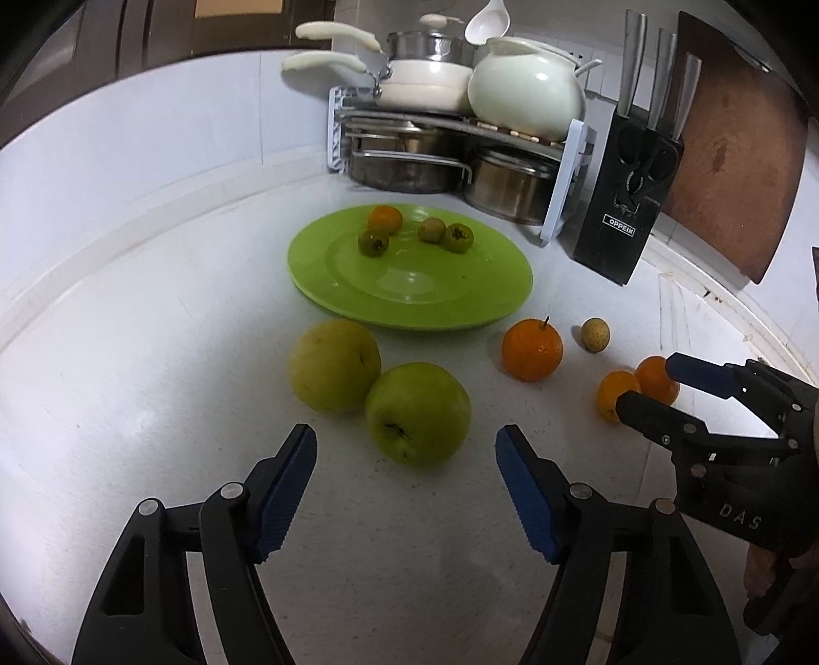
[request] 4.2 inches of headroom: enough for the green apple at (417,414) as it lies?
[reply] yep
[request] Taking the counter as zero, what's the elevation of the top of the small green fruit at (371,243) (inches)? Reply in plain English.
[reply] It reaches 1.1 inches.
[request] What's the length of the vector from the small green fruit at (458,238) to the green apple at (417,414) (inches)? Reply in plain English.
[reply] 8.5 inches
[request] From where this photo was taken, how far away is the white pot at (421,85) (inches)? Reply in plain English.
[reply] The depth is 13.0 inches.
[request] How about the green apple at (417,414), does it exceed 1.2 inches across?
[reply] yep
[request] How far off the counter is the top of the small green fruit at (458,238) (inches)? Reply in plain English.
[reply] Its top is 1.2 inches up.
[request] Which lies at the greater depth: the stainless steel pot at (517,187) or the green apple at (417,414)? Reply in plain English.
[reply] Looks like the stainless steel pot.
